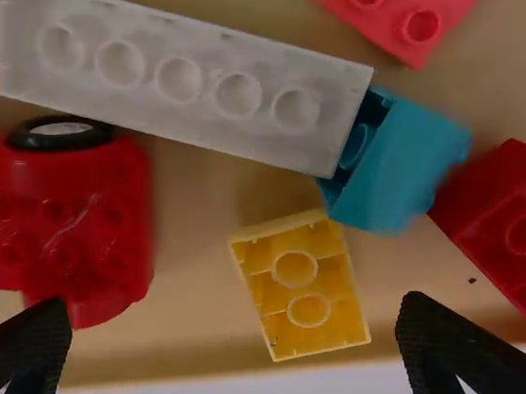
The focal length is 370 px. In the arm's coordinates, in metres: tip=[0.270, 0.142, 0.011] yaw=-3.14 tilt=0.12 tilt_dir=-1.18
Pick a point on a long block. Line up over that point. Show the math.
Long block: pixel (178, 84)
Spot straight below the gripper: (237, 273)
Gap right in the picture ≈ -0.016 m
Gap up in the picture ≈ 0.056 m
Picture right, in the arm's axes = (cos(yaw), sin(yaw)) = (cos(-3.14), sin(-3.14)) = (-1.000, -0.002)
Picture up, in the arm's axes = (-sin(yaw), cos(yaw)) = (0.002, -1.000)
Move = gap right * picture right + gap up * picture up = -0.016 * (-1.000, -0.002) + 0.056 * (0.002, -1.000) = (0.016, -0.056) m
Goal = tip + move = (0.270, 0.142) + (0.016, -0.056) = (0.286, 0.086) m
Length of the move = sqrt(0.016^2 + (-0.056)^2) = 0.058 m
Lined up already (within 0.02 m)? 0.058 >= 0.02, so no
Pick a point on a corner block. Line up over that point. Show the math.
Corner block: pixel (403, 164)
Spot straight below the gripper: (237, 273)
Gap right in the picture ≈ 0.040 m
Gap up in the picture ≈ 0.039 m
Picture right, in the arm's axes = (cos(yaw), sin(yaw)) = (cos(-3.14), sin(-3.14)) = (-1.000, -0.002)
Picture up, in the arm's axes = (-sin(yaw), cos(yaw)) = (0.002, -1.000)
Move = gap right * picture right + gap up * picture up = 0.040 * (-1.000, -0.002) + 0.039 * (0.002, -1.000) = (-0.040, -0.039) m
Goal = tip + move = (0.270, 0.142) + (-0.040, -0.039) = (0.230, 0.103) m
Length of the move = sqrt((-0.040)^2 + (-0.039)^2) = 0.056 m
Lined up already (within 0.02 m)? 0.056 >= 0.02, so no
